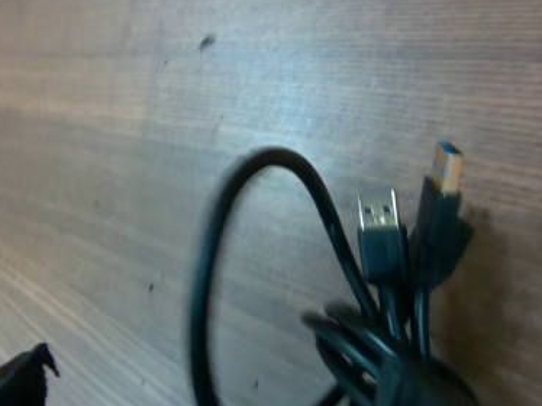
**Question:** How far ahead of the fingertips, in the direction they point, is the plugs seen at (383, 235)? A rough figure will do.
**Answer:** 0.06 m

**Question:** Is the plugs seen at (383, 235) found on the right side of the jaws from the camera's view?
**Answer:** yes

